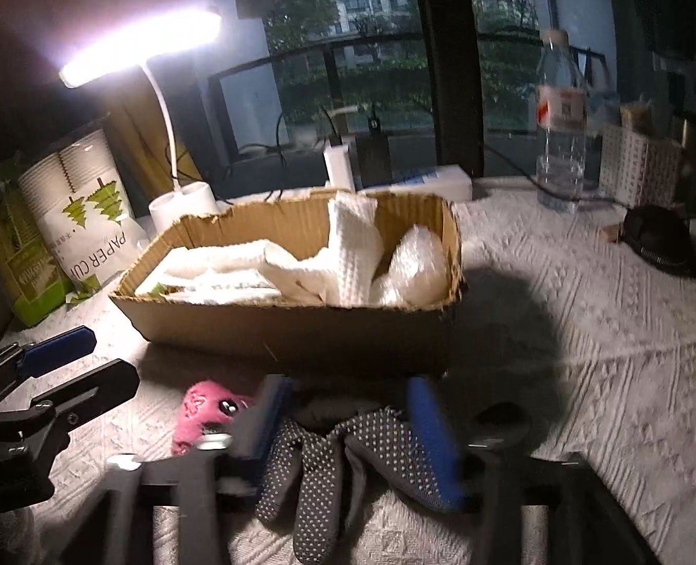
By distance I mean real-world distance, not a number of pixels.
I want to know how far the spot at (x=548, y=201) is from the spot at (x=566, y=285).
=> They're about 16.0 centimeters apart.
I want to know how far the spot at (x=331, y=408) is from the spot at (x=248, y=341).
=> They're about 7.0 centimeters apart.
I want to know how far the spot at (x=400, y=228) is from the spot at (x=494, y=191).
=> They're about 21.8 centimeters apart.
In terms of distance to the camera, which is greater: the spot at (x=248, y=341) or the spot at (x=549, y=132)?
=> The spot at (x=549, y=132) is deeper.
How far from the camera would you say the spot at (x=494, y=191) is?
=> Around 38.9 centimeters.
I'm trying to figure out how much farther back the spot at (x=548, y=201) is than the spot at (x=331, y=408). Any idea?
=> The gap is 16.2 centimeters.
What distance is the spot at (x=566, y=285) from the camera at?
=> Roughly 22.4 centimeters.
